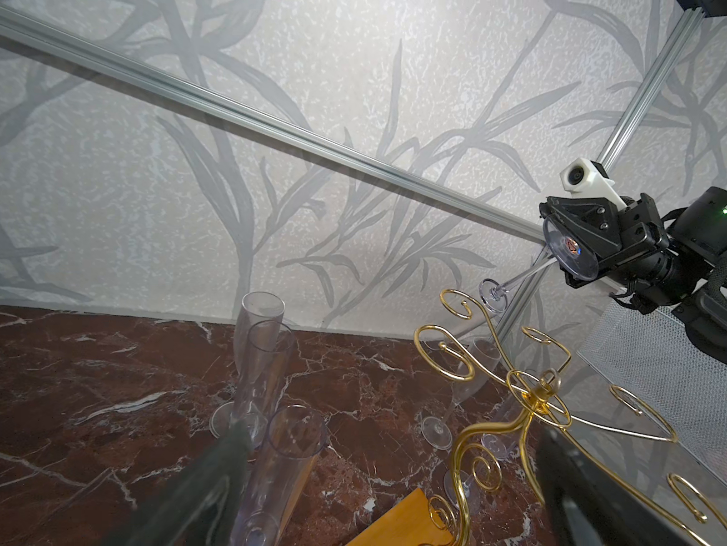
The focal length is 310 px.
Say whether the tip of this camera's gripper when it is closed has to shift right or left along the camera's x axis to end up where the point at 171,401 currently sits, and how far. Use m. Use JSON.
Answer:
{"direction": "left", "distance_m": 0.297}

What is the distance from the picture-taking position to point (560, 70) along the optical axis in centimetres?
64.9

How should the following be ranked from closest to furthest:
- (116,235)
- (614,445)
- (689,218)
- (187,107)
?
(689,218) < (187,107) < (116,235) < (614,445)

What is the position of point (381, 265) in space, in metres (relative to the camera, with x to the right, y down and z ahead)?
(0.049, -0.018, 0.769)

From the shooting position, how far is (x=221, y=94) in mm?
517

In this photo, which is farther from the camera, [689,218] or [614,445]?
[614,445]

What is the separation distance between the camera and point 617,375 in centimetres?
66.8

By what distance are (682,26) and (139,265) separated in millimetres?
1295

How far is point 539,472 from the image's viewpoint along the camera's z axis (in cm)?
8.9

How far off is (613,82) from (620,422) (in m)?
0.774

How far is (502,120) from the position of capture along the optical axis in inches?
26.40

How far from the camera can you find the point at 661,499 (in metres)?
0.594

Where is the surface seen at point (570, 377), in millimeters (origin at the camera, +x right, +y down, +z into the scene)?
(577, 271, 798)

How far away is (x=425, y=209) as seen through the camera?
72.6cm

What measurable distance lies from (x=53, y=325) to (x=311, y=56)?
0.587 metres

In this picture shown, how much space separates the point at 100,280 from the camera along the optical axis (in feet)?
1.984

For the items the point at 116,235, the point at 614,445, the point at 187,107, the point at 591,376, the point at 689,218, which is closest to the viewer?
the point at 689,218

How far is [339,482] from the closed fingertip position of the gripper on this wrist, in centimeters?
45.1

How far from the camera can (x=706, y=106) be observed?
0.618m

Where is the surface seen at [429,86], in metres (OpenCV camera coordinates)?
(0.133, -0.346, 0.596)

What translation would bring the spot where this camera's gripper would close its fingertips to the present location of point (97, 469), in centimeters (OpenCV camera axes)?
(-32.4, 16.9, 30.4)

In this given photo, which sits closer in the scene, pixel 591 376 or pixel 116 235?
pixel 116 235

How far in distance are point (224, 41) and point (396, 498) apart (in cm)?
71.1

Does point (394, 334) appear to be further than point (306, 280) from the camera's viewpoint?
Yes

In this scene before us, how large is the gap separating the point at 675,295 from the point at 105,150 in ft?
2.624

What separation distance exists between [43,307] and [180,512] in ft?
2.321

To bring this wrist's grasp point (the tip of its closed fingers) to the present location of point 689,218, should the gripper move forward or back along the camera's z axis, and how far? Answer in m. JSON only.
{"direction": "forward", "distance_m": 0.199}
